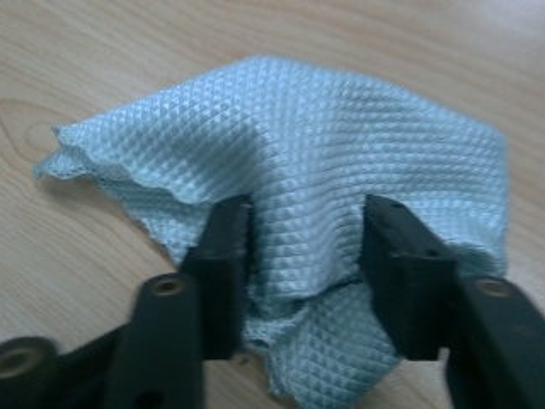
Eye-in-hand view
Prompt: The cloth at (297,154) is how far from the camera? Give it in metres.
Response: 0.089 m

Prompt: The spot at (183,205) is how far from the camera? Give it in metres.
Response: 0.107 m

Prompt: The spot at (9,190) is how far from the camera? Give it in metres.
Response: 0.134 m

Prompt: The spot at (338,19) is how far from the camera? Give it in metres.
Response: 0.161 m

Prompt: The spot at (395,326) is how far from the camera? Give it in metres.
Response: 0.074 m

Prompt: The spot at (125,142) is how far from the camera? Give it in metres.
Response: 0.102 m

